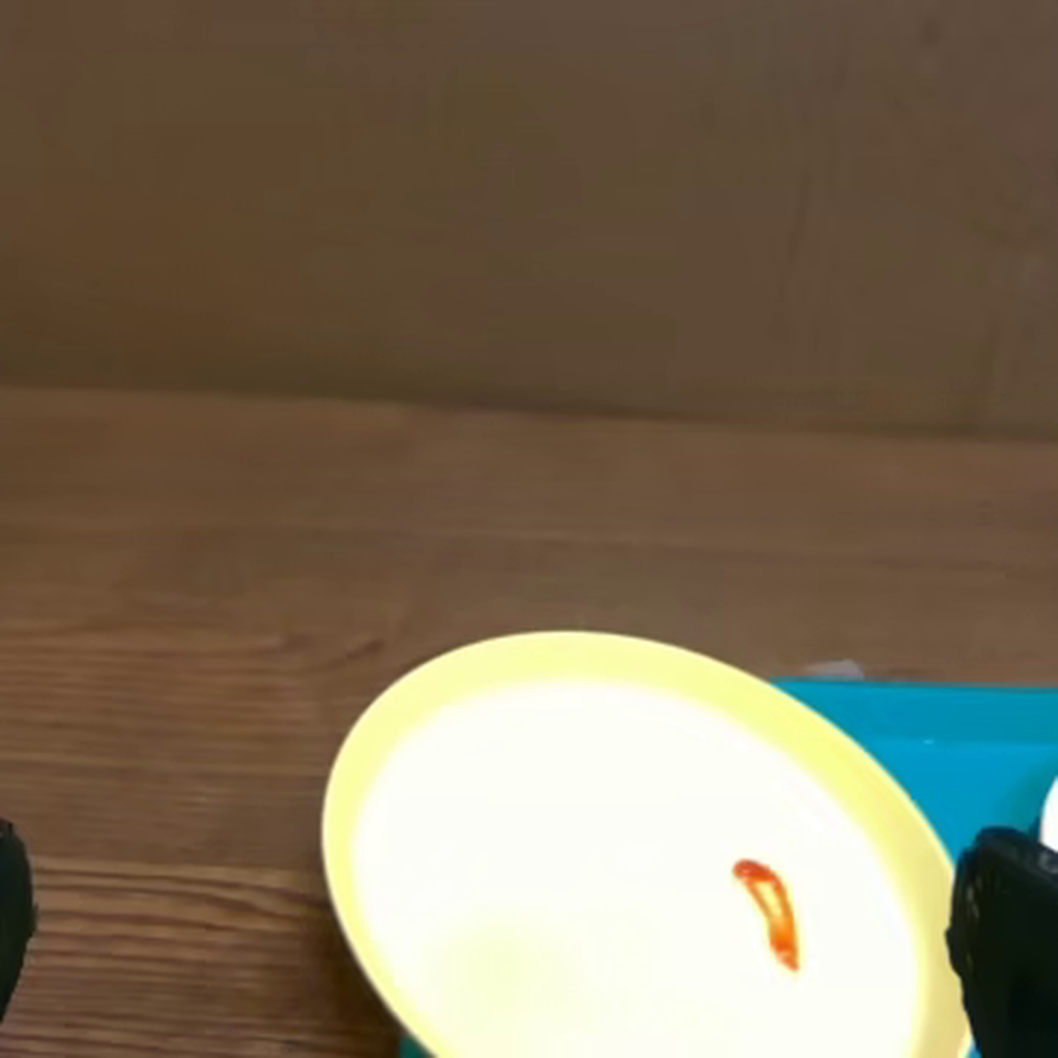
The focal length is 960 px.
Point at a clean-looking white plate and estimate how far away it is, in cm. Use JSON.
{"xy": [577, 765], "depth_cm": 32.5}
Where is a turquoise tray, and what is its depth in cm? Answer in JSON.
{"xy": [974, 745], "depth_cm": 35.8}
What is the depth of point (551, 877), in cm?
28.9
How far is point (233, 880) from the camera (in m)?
0.296
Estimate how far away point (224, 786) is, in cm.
33.0
